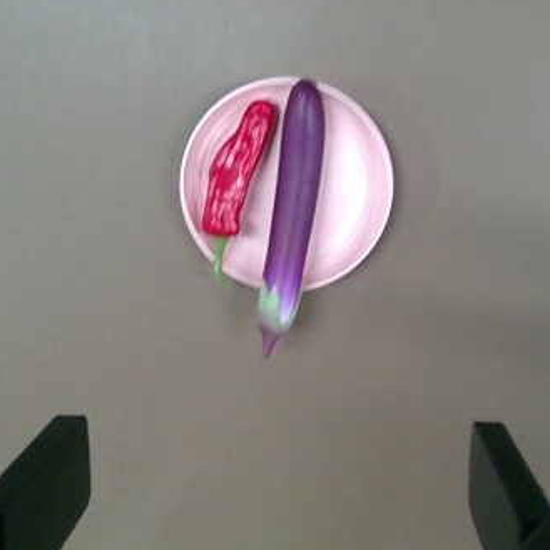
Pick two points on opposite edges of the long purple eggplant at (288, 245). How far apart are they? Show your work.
Real span ≈ 23.9 cm
Endpoints: (275, 344), (310, 83)
Span in the image = √((310 − 275)² + (344 − 83)²) = 263 px
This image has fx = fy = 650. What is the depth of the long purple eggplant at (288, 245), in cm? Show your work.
Depth = focal length × real span / span in the image = 650 × 23.9 / 263 = 59.1 cm
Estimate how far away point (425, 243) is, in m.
0.627
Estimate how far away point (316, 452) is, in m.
0.665
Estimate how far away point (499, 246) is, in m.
0.624
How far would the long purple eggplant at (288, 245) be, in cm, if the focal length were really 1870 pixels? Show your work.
Depth = focal length × real span / span in the image = 1870 × 23.9 / 263 = 169.9 cm
